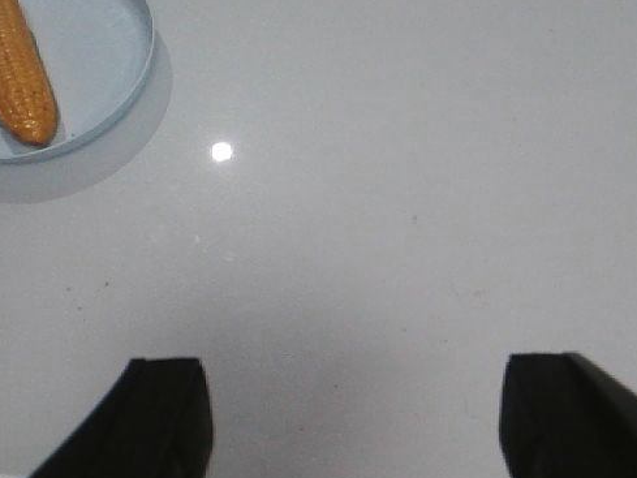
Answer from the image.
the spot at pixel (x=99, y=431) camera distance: 4 inches
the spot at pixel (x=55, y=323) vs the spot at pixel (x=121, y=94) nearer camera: the spot at pixel (x=55, y=323)
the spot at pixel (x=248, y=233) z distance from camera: 17 inches
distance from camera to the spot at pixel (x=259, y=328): 16 inches
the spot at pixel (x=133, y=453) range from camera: 3 inches
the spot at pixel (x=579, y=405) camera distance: 4 inches
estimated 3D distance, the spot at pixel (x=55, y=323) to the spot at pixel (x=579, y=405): 14 inches
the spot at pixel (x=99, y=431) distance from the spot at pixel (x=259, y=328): 12 inches
